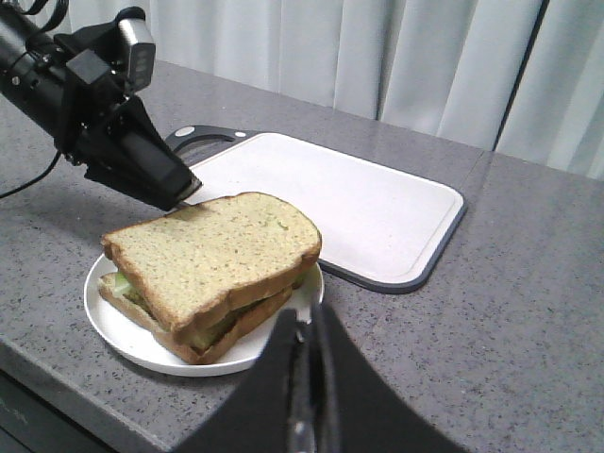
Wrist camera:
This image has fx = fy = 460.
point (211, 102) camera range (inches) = 31.1
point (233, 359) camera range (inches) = 12.6
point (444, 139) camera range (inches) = 29.4
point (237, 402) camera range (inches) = 2.9
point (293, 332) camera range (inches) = 3.8
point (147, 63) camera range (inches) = 15.1
